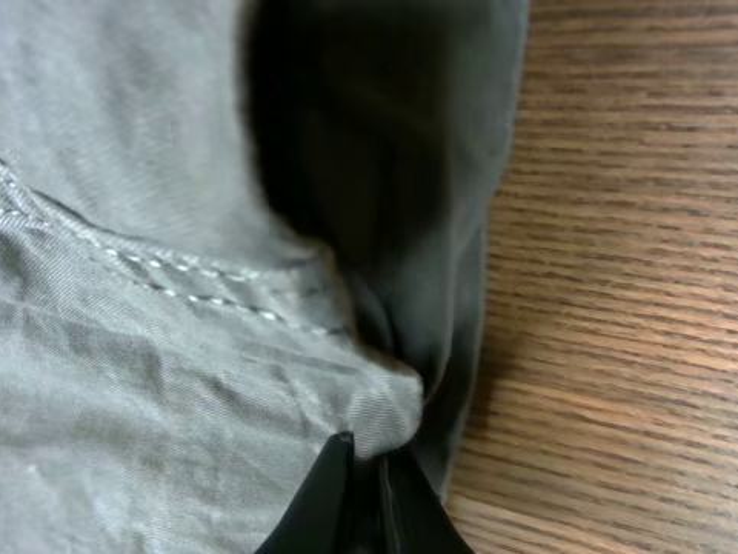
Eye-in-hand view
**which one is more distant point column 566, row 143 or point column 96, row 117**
point column 96, row 117

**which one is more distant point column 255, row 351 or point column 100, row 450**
point column 100, row 450

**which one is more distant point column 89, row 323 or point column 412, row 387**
point column 89, row 323

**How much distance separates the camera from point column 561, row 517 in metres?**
0.09 m

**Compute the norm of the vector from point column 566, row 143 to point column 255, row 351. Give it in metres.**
0.07 m

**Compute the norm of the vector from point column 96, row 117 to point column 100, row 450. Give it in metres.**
0.08 m

